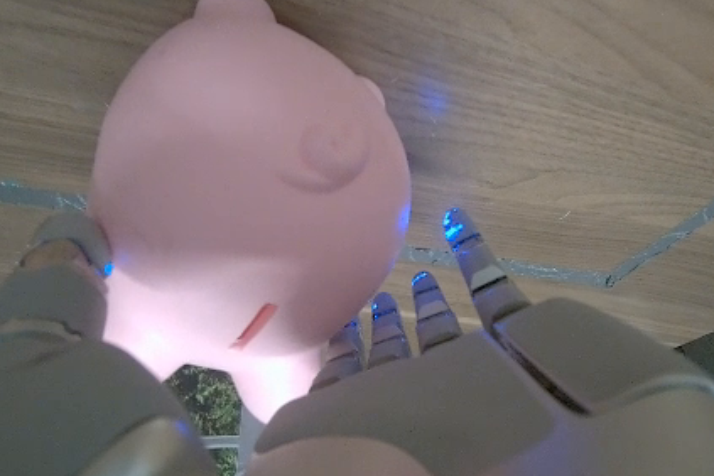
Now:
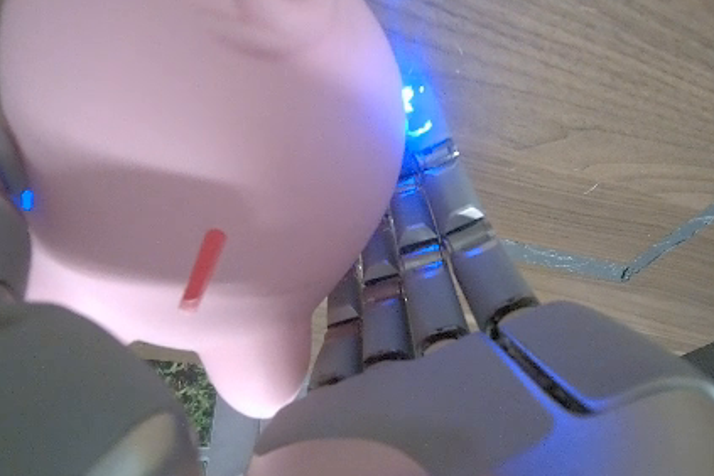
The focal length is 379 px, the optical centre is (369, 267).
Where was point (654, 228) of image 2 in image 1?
[629, 243]
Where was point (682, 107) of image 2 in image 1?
[639, 150]
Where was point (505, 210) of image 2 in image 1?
[489, 234]
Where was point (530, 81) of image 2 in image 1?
[498, 139]
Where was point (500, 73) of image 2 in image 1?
[471, 134]
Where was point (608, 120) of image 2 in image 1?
[572, 163]
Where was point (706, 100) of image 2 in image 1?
[660, 144]
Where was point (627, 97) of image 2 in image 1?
[586, 145]
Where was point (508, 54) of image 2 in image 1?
[477, 121]
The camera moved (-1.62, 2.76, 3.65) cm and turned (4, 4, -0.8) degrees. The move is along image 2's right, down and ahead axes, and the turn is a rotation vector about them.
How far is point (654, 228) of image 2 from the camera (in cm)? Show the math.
Same point in image 1: (629, 243)
Lens distortion: small
With the camera's turn undone = (629, 243) rotated by (-4, -4, 0.8) degrees = (592, 273)
Parallax in x = 592 - 654 = -62 px
Pixels from centre = 592 - 369 = 223 px
Depth = (focal length · move right - pixels from centre · move ahead) / parallax = (379 · (-1.62) - 223 · 3.65) / (-62) = (-613.98 - 813.95) / (-62) = -1427.93 / (-62) = 23.0 cm
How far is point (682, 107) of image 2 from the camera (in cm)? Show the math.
Same point in image 1: (639, 150)
Lens distortion: small, but non-square pixels can throw off triangulation
Depth ≈ 17.2 cm
